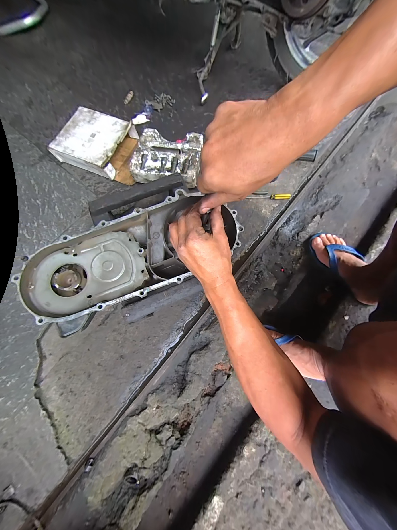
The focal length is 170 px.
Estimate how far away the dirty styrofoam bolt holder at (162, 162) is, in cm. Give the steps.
Edges: (131, 157), (200, 164)
Physical size ≈ 23.7 cm
Apparent size = sqrt((200 - 131)^2 + (164 - 157)^2) = 69 px
Depth = focal length * physical size / apparent size = 170 * 23.7 / 69 = 58.4 cm
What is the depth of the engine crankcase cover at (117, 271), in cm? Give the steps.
Edges: (16, 286), (200, 197)
Physical size ≈ 41.3 cm
Apparent size = sqrt((200 - 16)^2 + (286 - 197)^2) = 204 px
Depth = focal length * physical size / apparent size = 170 * 41.3 / 204 = 34.4 cm
